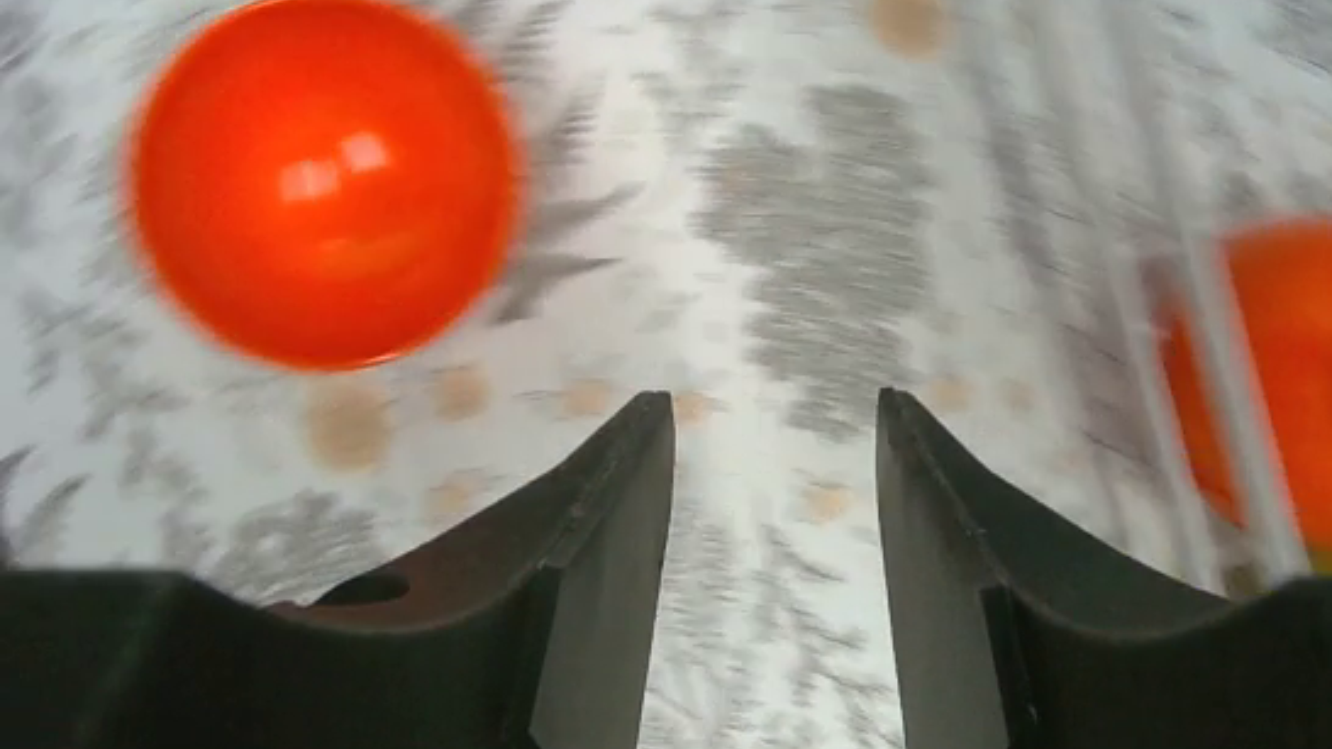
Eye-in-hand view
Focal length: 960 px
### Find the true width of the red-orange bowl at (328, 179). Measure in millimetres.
112 millimetres

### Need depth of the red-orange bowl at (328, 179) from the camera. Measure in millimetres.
304 millimetres

